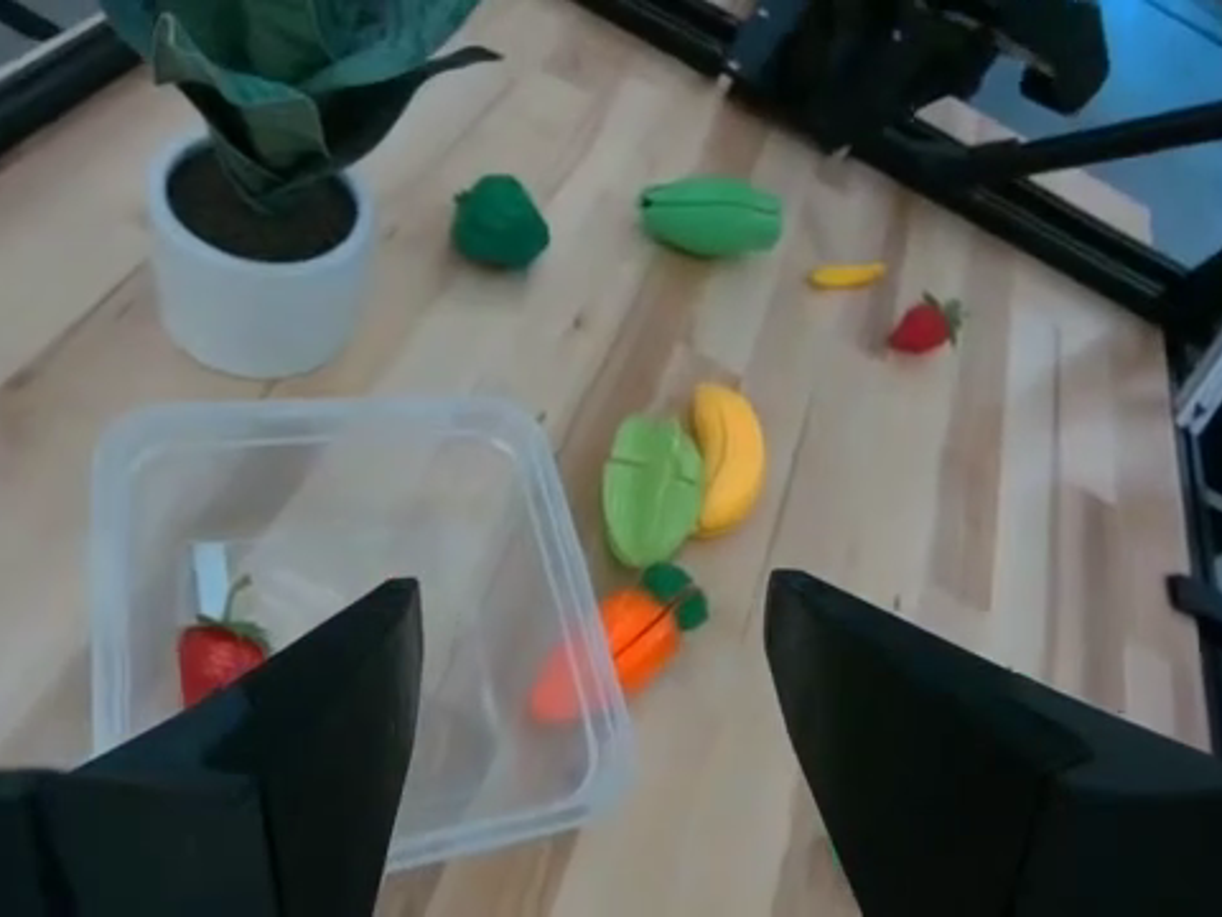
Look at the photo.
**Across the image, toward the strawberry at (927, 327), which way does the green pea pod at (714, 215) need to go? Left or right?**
right

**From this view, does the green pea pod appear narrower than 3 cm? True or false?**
false

